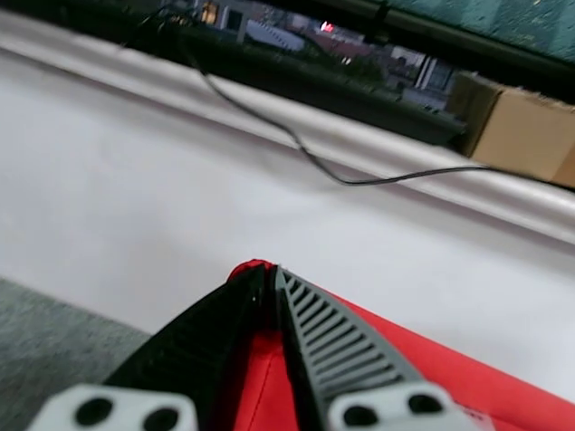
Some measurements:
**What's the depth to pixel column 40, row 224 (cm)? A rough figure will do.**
Looks like 41 centimeters.

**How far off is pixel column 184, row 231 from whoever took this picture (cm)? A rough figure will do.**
It's 38 centimeters away.

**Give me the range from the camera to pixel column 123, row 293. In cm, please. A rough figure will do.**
About 42 centimeters.

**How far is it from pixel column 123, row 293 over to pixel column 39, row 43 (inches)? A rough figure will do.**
About 9 inches.

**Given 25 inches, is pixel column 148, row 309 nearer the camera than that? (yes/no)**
yes

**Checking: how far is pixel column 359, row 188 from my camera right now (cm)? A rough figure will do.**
33 centimeters or so.

